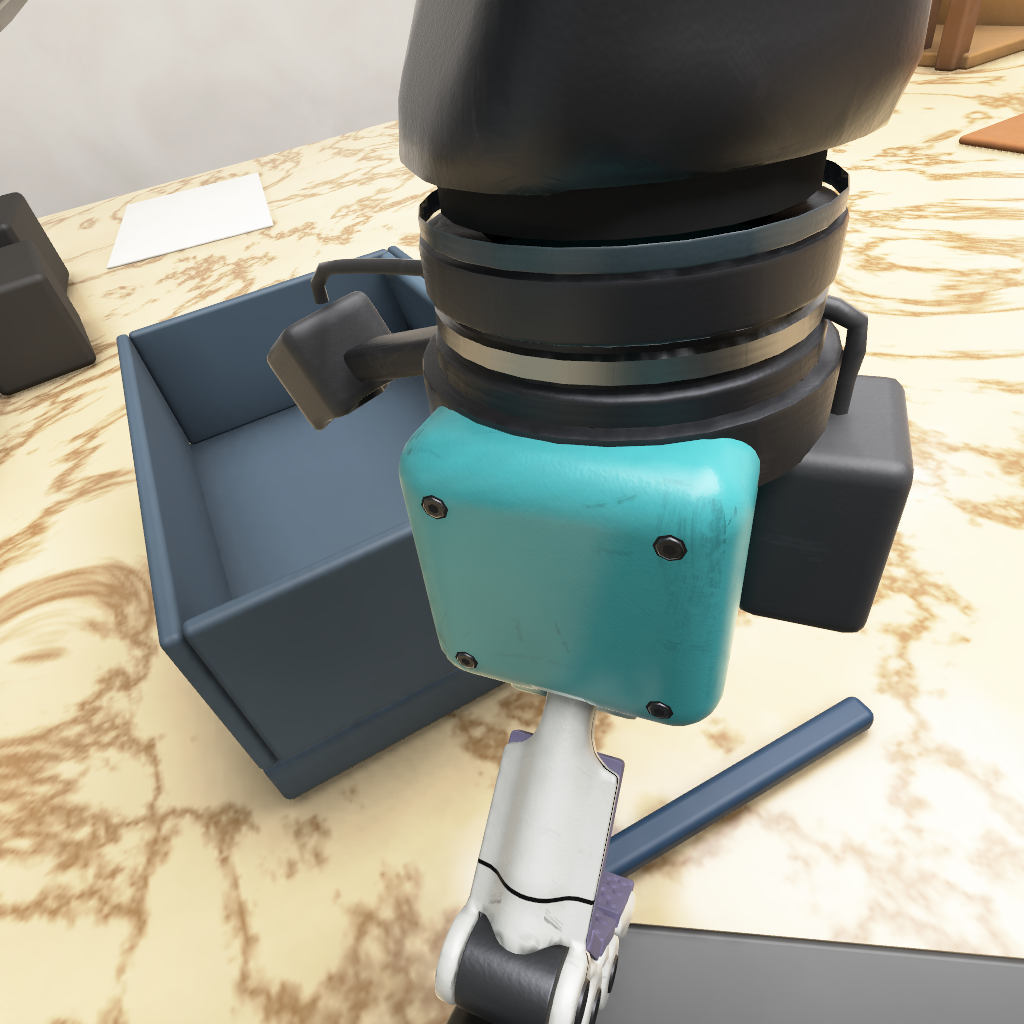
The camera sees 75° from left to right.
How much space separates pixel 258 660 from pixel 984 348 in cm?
53.8

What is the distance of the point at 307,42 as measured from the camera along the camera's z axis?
6.794 feet

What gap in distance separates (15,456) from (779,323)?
2.244 ft

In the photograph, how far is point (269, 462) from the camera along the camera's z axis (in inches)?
18.09

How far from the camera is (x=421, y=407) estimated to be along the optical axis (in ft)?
1.589

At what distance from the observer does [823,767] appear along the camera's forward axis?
0.926 ft

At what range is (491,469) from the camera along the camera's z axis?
3.59 inches

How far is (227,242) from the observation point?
3.148 feet

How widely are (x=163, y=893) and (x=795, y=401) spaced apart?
1.056 feet

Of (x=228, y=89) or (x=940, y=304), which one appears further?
(x=228, y=89)

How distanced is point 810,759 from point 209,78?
246.2 centimetres

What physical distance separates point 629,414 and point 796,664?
276 millimetres

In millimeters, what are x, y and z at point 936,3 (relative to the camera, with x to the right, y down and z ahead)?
(693, -830, 1083)

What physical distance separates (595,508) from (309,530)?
1.113ft

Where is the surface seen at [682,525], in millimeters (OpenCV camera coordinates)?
(21, 2, 82)

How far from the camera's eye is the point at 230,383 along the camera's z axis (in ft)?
1.568

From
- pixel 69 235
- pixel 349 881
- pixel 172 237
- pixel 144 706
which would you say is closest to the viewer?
pixel 349 881

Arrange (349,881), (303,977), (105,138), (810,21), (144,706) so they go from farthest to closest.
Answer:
(105,138)
(144,706)
(349,881)
(303,977)
(810,21)

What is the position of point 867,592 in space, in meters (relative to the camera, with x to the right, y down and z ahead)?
(0.058, 0.013, 0.109)

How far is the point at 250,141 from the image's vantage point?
2140 mm

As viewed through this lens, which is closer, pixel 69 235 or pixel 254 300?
pixel 254 300

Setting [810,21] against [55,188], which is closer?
[810,21]

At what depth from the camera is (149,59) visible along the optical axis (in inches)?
75.50
